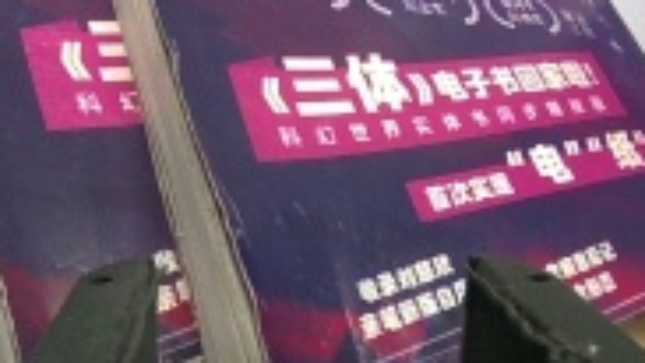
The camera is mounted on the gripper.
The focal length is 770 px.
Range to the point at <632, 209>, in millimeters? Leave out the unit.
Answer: 210
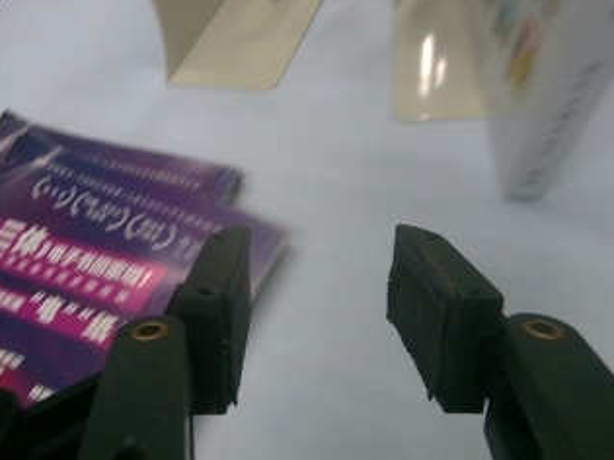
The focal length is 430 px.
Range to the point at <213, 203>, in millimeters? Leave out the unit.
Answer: 208
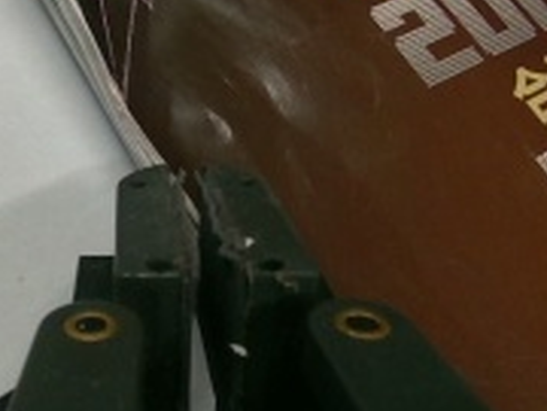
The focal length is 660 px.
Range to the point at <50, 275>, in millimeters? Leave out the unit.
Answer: 106
